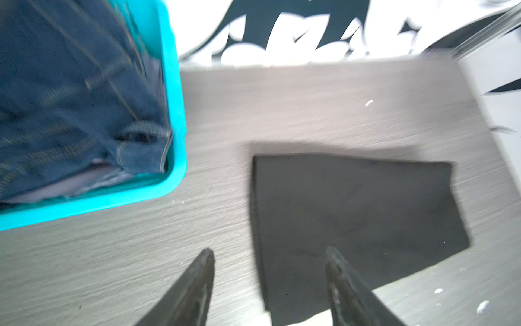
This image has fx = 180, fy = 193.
If the denim skirt @ (70, 98) were pushed directly away from the centre of the photo, which way would it move in the image, right or left? left
The denim skirt @ (70, 98) would fall on which page of a book spread, right or left, if the image is printed mirrored? right
Pushing a blind up over this picture from the bottom, which disappears first: the pale skirt @ (70, 186) or the denim skirt @ (70, 98)? the pale skirt
If this photo were flipped horizontally, would the pale skirt @ (70, 186) appear on the right or left side of the gripper? right
Which way, left or right, should the pale skirt @ (70, 186) be pushed, as seen from the camera, to bring it to the middle of the picture? right
